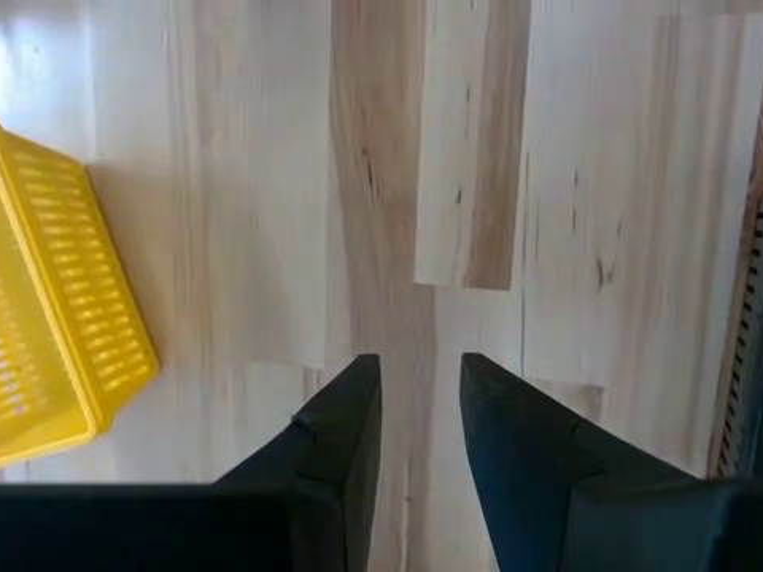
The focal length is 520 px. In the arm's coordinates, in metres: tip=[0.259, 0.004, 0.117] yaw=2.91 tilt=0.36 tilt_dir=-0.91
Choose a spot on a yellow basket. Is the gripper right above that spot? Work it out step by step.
Yellow basket: pixel (5, 323)
Where the gripper would land: (483, 297)
Gap right in the image ≈ -0.274 m
Gap up in the image ≈ -0.023 m
Image right, in the arm's axes = (cos(yaw), sin(yaw)) = (cos(2.91), sin(2.91)) = (-0.973, 0.230)
Image up, in the arm's axes = (-sin(yaw), cos(yaw)) = (-0.230, -0.973)
Move = gap right × image right + gap up × image up = -0.274 × (-0.973, 0.230) + (-0.023) × (-0.230, -0.973) = (0.272, -0.041) m
New position = tip + move = (0.259, 0.004) + (0.272, -0.041) = (0.531, -0.037) m
Distance to move = √(0.272² + (-0.041)²) = 0.275 m
Lined up (within 0.02 m)? 0.275 ≥ 0.02, so no
